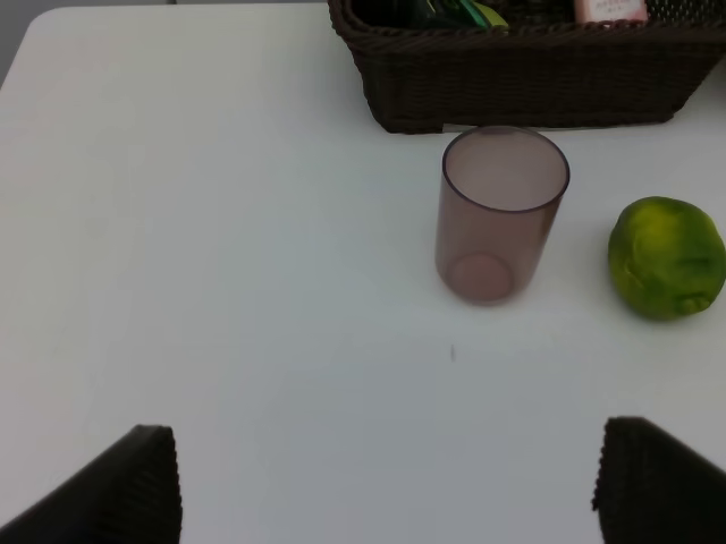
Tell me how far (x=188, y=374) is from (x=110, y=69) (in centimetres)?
30.8

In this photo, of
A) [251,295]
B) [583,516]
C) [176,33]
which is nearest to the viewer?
[583,516]

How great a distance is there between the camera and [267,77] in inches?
22.72

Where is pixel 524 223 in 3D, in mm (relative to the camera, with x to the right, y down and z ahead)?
(82, -27, 361)

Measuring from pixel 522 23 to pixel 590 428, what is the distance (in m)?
0.360

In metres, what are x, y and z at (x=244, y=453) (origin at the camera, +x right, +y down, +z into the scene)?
(-0.068, 0.098, 0.378)

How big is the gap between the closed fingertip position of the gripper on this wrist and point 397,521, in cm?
25.2

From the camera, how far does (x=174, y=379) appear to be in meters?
0.405

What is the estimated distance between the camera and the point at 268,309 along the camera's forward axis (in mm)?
436

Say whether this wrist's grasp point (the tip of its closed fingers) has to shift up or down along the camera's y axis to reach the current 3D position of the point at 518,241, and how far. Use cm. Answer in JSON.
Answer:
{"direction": "up", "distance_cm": 4.8}

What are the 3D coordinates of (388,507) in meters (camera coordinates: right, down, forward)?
(0.010, 0.121, 0.361)

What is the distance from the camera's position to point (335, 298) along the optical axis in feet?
1.449

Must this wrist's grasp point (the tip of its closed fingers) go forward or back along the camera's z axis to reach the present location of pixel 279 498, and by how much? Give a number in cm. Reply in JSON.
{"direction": "forward", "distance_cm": 24.0}

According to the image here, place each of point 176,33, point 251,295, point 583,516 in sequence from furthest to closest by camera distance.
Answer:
point 176,33 → point 251,295 → point 583,516

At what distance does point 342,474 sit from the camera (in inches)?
14.62

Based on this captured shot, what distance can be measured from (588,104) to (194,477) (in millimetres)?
373

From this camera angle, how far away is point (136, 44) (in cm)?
60.1

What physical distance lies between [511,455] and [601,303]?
0.408 feet

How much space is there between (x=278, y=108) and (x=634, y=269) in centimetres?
30.1

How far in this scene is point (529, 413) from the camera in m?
0.394

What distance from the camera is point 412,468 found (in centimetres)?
37.4

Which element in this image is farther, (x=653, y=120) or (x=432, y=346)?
(x=653, y=120)

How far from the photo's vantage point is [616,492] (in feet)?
0.376

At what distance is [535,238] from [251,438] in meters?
0.192

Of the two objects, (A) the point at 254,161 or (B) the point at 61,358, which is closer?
(B) the point at 61,358

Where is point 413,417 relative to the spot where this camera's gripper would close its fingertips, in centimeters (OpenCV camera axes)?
(2.2, 5.1, 26.8)
